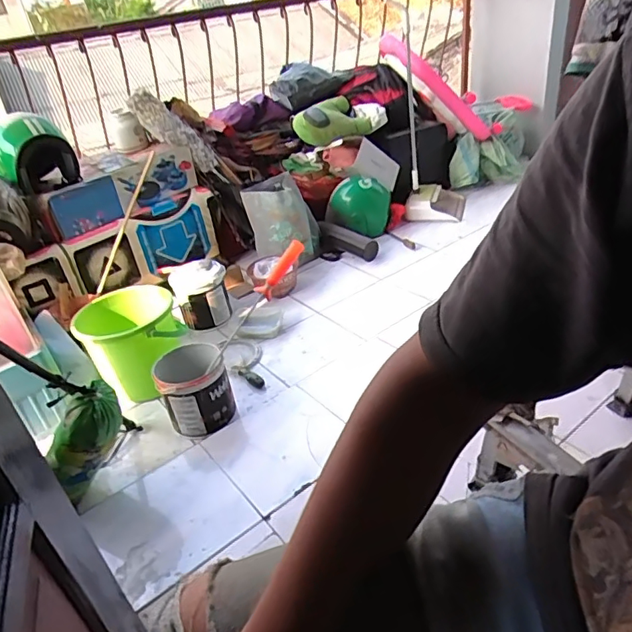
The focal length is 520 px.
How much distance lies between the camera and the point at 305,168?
2.159m

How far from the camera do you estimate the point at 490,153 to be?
2370 millimetres

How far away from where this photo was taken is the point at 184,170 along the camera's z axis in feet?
6.019

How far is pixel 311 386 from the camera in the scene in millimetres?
1366

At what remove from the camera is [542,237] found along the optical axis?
0.844 ft

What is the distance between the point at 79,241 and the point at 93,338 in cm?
51.1

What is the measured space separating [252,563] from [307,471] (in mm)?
689

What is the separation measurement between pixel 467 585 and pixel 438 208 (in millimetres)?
2029

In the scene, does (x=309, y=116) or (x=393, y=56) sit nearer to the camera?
(x=309, y=116)

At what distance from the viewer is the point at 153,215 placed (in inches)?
70.25

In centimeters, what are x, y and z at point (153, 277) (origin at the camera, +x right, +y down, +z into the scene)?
(-56.1, -13.4, 179.3)

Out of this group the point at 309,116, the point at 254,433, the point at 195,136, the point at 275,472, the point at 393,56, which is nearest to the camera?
the point at 275,472

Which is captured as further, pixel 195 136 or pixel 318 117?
pixel 318 117

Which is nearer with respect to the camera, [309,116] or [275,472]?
[275,472]

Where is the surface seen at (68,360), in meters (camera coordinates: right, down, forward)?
(-0.712, 0.129, 1.491)

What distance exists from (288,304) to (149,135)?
2.936 ft

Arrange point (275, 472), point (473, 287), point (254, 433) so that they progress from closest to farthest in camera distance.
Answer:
point (473, 287), point (275, 472), point (254, 433)

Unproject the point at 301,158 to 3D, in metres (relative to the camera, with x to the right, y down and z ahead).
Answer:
(-0.059, -0.653, 2.149)

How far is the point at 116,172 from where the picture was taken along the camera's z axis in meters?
1.752

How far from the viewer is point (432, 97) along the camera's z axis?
2.455 meters

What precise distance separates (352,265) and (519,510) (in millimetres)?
1565

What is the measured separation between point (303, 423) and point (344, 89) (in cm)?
158.3

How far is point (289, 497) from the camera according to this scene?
42.18 inches
